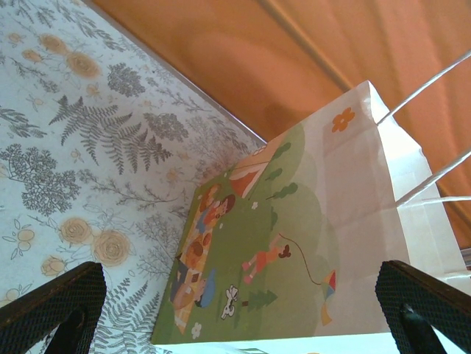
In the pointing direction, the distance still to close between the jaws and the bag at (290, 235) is 11.3 cm.
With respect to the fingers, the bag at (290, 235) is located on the right.
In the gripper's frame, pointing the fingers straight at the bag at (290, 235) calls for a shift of 4.0 cm to the right and 7.1 cm down.
